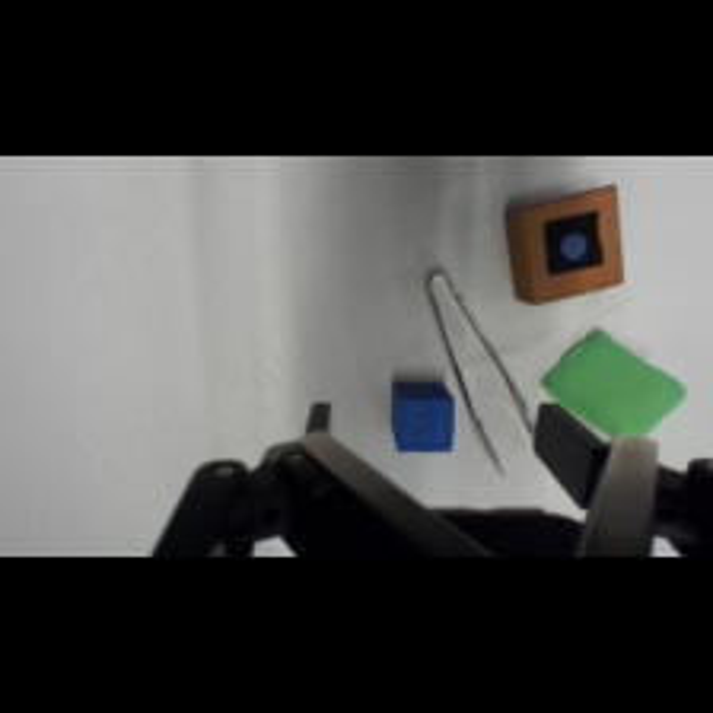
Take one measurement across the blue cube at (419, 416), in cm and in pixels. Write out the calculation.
True size ≈ 6.0 cm
Edges: (393, 416), (453, 416)
Size in pixels = 453 - 393 = 60 px
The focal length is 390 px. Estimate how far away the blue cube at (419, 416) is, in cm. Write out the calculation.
Distance = focal length · true size / size in pixels = 390 · 6.0 / 60 = 39.0 cm
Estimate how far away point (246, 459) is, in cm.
44.5
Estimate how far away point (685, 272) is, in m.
0.40
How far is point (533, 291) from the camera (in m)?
0.36
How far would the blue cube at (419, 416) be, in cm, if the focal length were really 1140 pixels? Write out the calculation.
Distance = focal length · true size / size in pixels = 1140 · 6.0 / 60 = 114.0 cm
